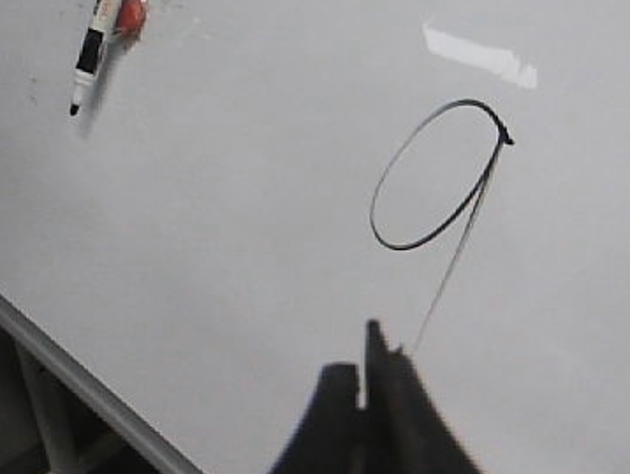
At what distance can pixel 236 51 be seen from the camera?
520 millimetres

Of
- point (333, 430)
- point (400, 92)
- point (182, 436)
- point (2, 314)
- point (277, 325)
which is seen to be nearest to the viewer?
point (333, 430)

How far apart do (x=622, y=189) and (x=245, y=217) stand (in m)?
0.224

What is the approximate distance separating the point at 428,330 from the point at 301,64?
0.551 ft

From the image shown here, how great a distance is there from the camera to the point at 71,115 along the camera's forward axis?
1.917ft

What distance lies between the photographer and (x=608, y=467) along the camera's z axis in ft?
1.232

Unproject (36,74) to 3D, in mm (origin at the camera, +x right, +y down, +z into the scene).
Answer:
(-204, -119, 641)

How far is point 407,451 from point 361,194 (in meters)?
0.377

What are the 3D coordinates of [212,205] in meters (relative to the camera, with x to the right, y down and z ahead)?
(-0.063, -0.019, 0.531)

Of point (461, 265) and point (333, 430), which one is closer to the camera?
point (333, 430)

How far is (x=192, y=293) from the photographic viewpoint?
0.539 metres

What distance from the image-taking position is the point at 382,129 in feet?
1.494

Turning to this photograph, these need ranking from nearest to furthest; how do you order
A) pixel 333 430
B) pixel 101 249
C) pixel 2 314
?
pixel 333 430
pixel 101 249
pixel 2 314

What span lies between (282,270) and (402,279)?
8.1 cm

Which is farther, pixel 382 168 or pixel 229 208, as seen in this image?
pixel 229 208

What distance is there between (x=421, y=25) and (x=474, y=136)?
0.221 ft

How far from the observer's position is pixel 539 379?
0.397 meters

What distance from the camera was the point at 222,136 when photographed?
527mm

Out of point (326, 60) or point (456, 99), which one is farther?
point (326, 60)

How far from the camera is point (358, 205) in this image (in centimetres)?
46.4

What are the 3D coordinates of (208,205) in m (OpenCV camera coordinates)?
(-0.065, -0.020, 0.533)

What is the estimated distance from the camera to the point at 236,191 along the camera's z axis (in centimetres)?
51.9

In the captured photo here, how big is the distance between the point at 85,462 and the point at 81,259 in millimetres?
801
